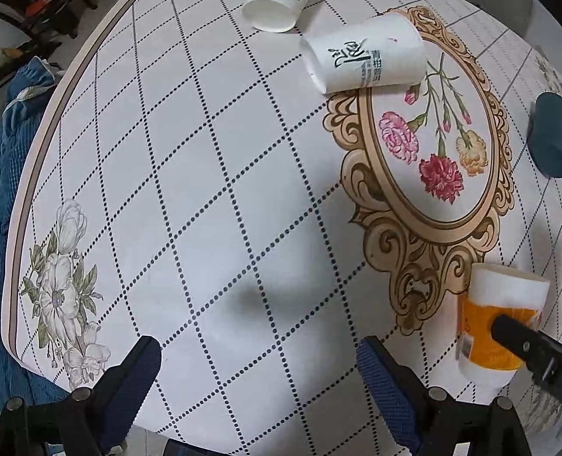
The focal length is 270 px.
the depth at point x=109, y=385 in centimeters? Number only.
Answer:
6.2
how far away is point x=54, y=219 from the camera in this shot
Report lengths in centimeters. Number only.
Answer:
20.2
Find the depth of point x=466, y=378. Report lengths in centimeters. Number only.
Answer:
17.9
